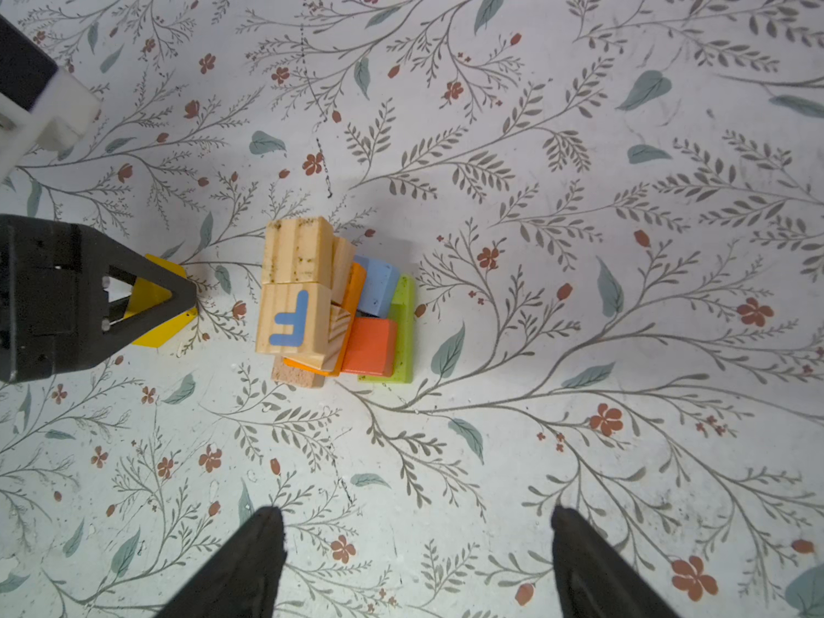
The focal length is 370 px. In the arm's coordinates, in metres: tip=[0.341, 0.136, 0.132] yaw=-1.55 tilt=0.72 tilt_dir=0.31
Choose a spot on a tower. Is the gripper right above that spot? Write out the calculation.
Tower: at (334, 302)
Where the gripper would land: (466, 463)
Gap right in the image: about -0.058 m
Gap up in the image: about 0.078 m
Image right, in the arm's axes = (cos(yaw), sin(yaw)) = (cos(-1.55), sin(-1.55)) = (0.021, -1.000)
Image up, in the arm's axes = (-sin(yaw), cos(yaw)) = (1.000, 0.021)
Move = gap right * image right + gap up * image up = -0.058 * (0.021, -1.000) + 0.078 * (1.000, 0.021) = (0.077, 0.060) m
New position = tip + move = (0.341, 0.136) + (0.077, 0.060) = (0.418, 0.196) m
Distance to move = sqrt(0.077^2 + 0.060^2) = 0.098 m
Lined up (within 0.02 m)? 0.098 >= 0.02, so no
